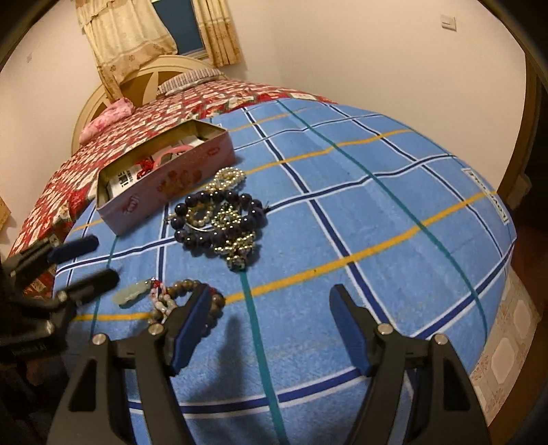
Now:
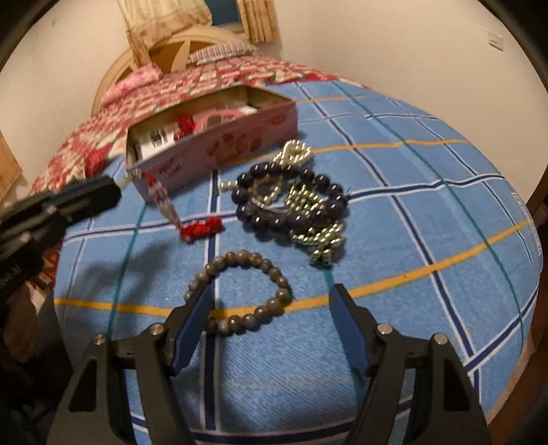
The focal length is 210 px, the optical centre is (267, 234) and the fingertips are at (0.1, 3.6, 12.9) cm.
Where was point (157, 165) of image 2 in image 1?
[119, 205]
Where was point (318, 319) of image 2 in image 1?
[233, 312]
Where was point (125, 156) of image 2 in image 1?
[96, 198]
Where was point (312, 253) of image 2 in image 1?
[227, 260]
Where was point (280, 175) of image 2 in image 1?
[210, 200]
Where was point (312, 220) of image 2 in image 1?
[227, 235]
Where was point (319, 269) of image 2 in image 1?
[236, 272]
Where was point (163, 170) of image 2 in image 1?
[124, 209]
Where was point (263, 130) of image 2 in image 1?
[202, 163]
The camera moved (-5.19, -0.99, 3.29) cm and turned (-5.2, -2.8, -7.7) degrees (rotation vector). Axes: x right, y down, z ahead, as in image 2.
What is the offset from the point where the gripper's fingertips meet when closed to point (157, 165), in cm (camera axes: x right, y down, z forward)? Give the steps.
Same point in image 1: (119, 205)
Lens distortion: too large to triangulate
Depth by eye ≈ 16.7 cm
Right of the camera ≈ -10.2 cm
Down from the camera ≈ -6.3 cm
From the fingertips = (right, down, depth) − fingertips = (-10.2, -6.3, 16.7) − (0.1, 3.6, 12.9) = (-10.3, -9.9, 3.8) cm
Would closing now pinch that exact spot? no
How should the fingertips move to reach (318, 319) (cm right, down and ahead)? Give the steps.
Same point in image 1: (233, 312)
Lens distortion: too large to triangulate
Depth by eye ≈ 10.9 cm
Right of the camera ≈ 2.9 cm
Down from the camera ≈ 4.8 cm
From the fingertips = (right, down, depth) − fingertips = (2.9, 4.8, 10.9) − (0.1, 3.6, 12.9) = (2.8, 1.2, -2.0) cm
Would closing now pinch that exact spot? maybe
